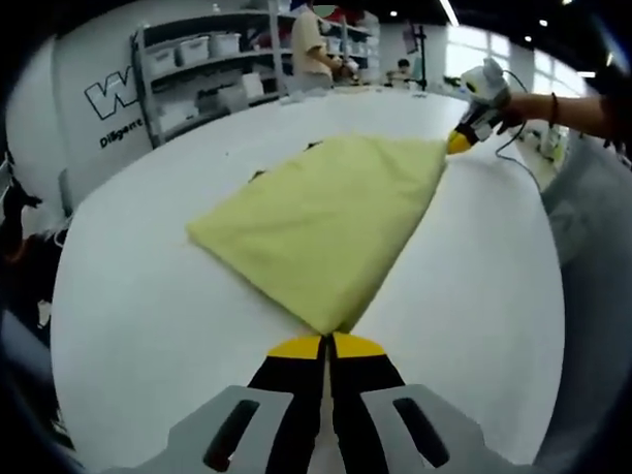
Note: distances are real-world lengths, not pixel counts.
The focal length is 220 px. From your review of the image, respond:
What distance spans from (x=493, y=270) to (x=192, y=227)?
314mm

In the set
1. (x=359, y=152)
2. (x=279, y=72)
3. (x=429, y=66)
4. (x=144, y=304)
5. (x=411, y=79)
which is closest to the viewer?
(x=144, y=304)

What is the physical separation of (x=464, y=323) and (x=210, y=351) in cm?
17.9

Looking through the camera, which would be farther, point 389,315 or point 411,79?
point 411,79

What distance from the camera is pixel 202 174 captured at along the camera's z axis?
356mm

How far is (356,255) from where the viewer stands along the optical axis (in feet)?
0.55

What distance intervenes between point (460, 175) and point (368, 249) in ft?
0.75

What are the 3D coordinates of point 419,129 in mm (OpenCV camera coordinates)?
(257, -268, 457)

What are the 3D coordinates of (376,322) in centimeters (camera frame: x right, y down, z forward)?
(4.0, 5.7, 13.4)

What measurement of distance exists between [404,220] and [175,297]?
22.6 centimetres

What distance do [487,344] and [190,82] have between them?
2992 mm

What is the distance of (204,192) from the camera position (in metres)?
0.30

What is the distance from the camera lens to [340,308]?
13.5 centimetres

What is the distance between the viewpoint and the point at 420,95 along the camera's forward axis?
1081 mm

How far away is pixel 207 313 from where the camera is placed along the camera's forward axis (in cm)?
15.0

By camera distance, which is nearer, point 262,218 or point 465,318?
point 465,318

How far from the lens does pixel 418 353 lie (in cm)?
11.3

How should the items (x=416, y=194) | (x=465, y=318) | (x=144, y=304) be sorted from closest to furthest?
(x=465, y=318) → (x=144, y=304) → (x=416, y=194)

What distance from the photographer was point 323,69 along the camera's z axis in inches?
50.28

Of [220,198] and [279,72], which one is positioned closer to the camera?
[220,198]

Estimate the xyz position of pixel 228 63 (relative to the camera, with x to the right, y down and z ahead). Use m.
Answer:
(-1.149, -2.226, 2.004)

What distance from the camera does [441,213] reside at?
8.28 inches

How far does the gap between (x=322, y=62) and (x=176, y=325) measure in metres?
1.71
